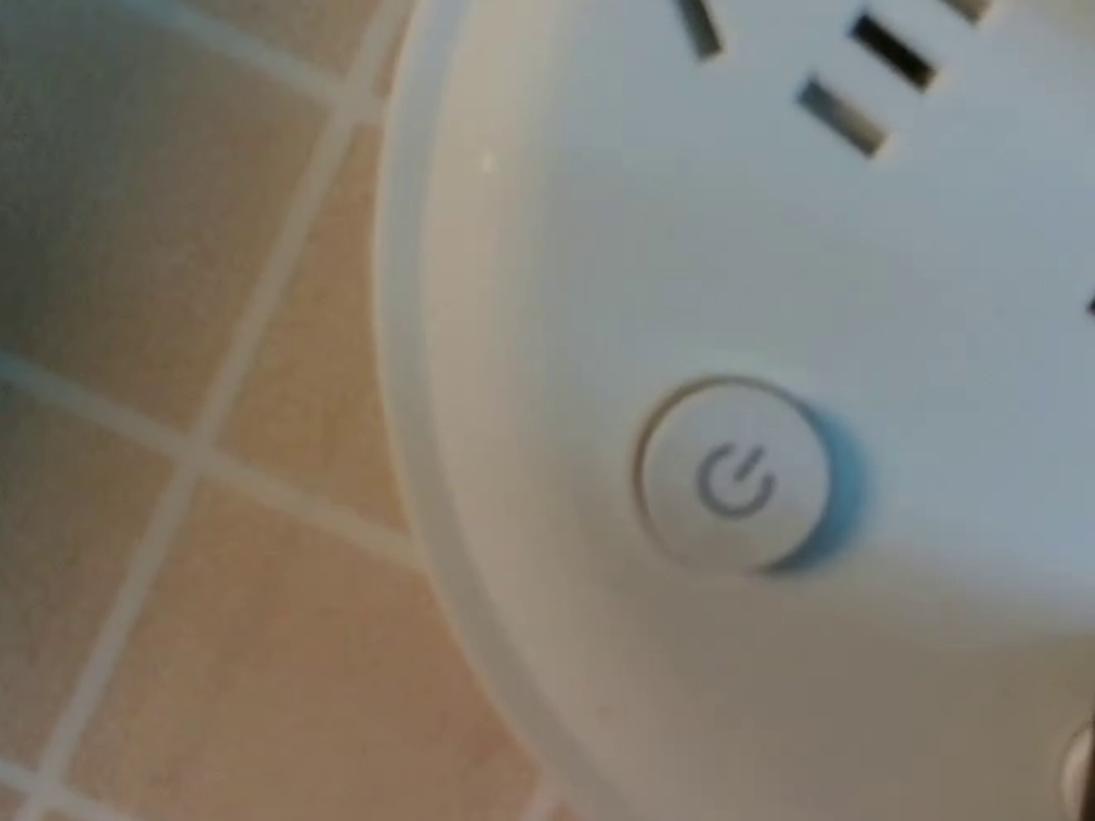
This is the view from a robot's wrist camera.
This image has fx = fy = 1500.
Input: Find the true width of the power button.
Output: 0.015 metres
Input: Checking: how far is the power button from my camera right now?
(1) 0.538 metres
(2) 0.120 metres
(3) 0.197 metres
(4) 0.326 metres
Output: (2)
